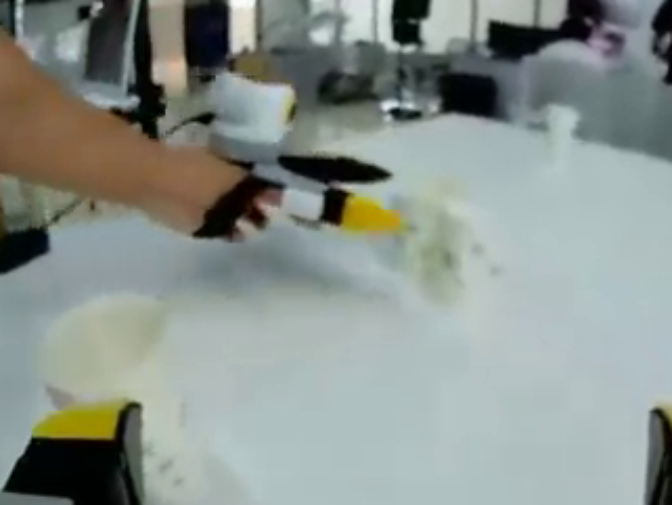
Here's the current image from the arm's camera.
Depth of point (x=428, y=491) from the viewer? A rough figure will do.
About 22 cm
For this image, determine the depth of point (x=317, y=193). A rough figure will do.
About 35 cm
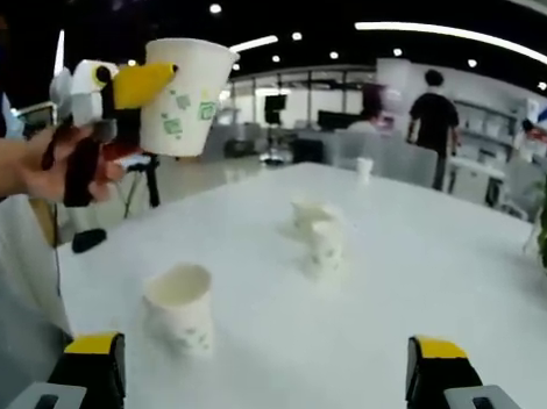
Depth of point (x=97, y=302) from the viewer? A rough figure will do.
About 29 cm
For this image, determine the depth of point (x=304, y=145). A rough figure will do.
About 471 cm
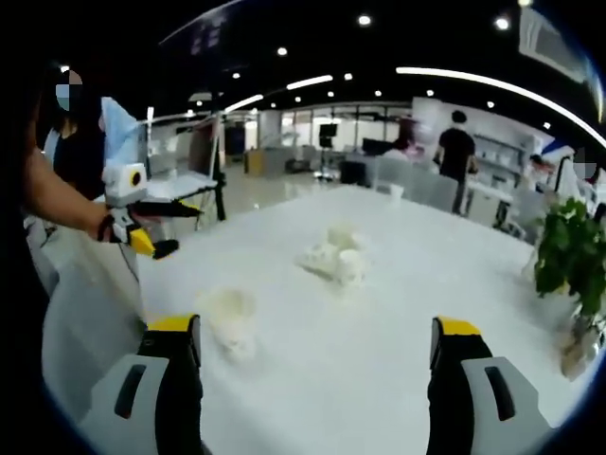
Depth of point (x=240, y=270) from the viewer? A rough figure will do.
About 44 cm
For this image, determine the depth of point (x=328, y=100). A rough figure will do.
About 526 cm
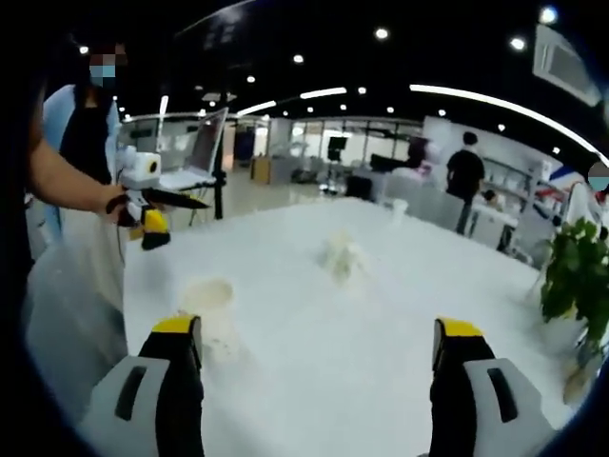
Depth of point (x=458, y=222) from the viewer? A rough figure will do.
About 99 cm
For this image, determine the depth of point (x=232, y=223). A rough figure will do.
About 67 cm
